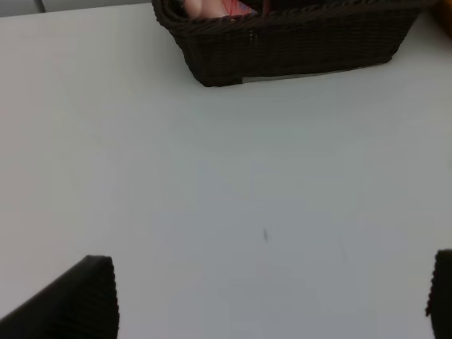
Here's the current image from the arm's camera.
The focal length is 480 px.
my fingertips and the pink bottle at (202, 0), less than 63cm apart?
Yes
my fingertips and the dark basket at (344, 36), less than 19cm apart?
No
